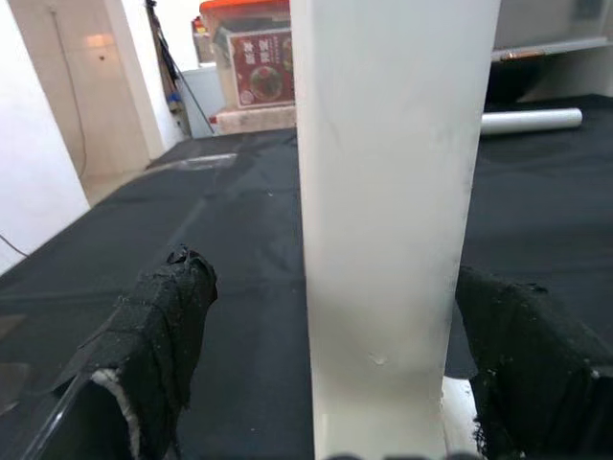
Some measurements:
What depth does the camera see the tabletop @ 254,249 at? A rough figure will do. -> 32cm.
Does the spot at pixel 418,251 appear closer to the camera than the spot at pixel 233,97 in this picture? -> Yes.
Give me the direct distance from the tabletop @ 254,249 to the spot at pixel 418,251. A rough figure will do. -> 24cm.
How far does the spot at pixel 254,48 lie from the point of view of this shot? A rough figure will do. -> 104cm.
